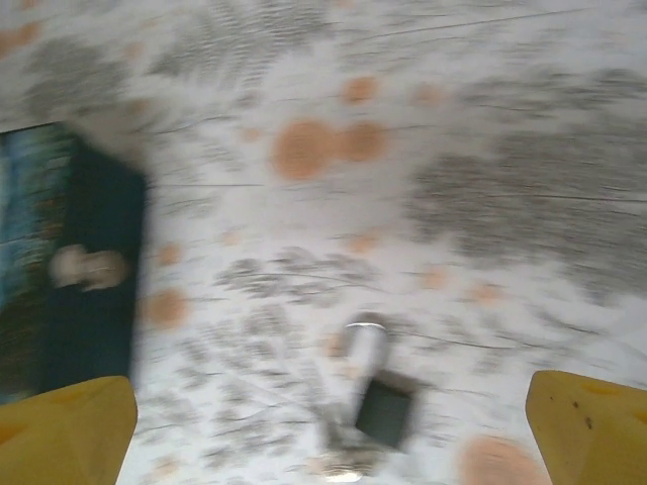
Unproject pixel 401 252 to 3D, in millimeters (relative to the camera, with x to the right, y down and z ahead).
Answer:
(44, 6, 233)

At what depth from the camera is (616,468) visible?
67mm

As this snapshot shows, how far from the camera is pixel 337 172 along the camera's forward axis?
0.26 metres

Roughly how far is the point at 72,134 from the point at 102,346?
12.8cm

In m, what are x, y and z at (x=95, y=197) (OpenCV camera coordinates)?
(-0.143, -0.028, 0.242)

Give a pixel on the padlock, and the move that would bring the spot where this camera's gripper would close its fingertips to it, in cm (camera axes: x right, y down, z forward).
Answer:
(385,411), offset (3.1, 5.5, 11.7)

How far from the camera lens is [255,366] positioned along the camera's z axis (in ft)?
0.79

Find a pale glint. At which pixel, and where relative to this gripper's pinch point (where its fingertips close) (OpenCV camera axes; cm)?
(342,463), offset (0.7, 8.6, 12.2)

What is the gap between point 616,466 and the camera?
0.220 ft

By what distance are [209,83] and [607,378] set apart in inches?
12.49

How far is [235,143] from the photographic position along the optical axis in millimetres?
284

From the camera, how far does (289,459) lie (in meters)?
0.22

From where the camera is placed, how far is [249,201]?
270mm

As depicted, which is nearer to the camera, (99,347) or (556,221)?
(556,221)

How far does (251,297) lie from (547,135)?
20.2 cm

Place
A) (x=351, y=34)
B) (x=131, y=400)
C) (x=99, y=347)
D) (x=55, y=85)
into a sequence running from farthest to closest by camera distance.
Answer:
(x=55, y=85)
(x=351, y=34)
(x=99, y=347)
(x=131, y=400)

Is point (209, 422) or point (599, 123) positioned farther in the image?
point (209, 422)

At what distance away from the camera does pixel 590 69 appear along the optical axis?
0.744 feet

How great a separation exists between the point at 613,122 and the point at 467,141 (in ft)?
0.25
